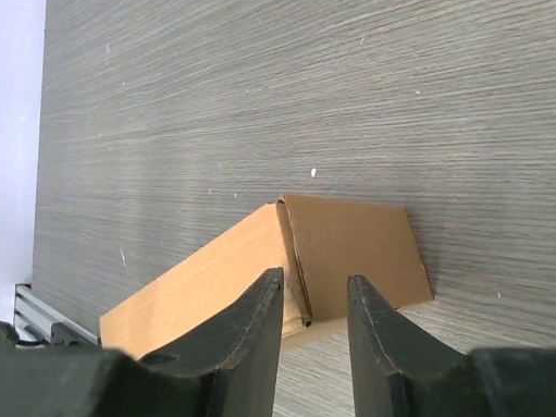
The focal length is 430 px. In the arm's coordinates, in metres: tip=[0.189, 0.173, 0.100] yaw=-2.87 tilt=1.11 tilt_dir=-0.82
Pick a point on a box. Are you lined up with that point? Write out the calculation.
Box: pixel (323, 240)
Going straight down, the gripper lands at: (314, 280)
Gap right in the picture: about -0.008 m, after correcting for the viewing angle (in raw pixels, the point is right of the landing spot)
Gap up in the picture: about 0.014 m
Picture right, in the arm's axes = (cos(yaw), sin(yaw)) = (cos(-2.87), sin(-2.87)) = (-0.963, -0.268)
Picture up, in the arm's axes = (-sin(yaw), cos(yaw)) = (0.268, -0.963)
Move = gap right * picture right + gap up * picture up = -0.008 * (-0.963, -0.268) + 0.014 * (0.268, -0.963) = (0.011, -0.011) m
Goal = tip + move = (0.189, 0.173) + (0.011, -0.011) = (0.200, 0.162) m
Length of the move = sqrt(0.011^2 + (-0.011)^2) = 0.016 m
Lined up (within 0.02 m)? 0.016 < 0.02, so yes
